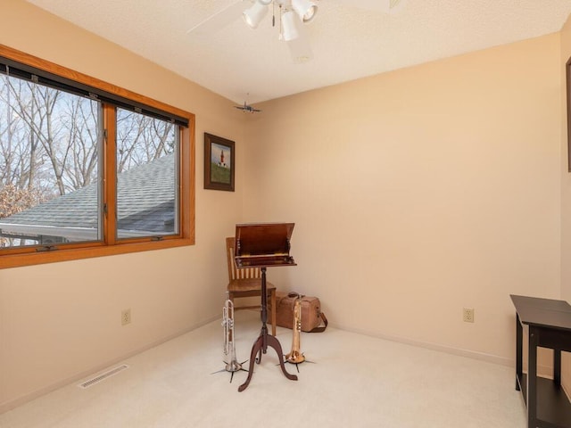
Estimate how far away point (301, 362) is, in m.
2.42
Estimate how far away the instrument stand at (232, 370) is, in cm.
233.4
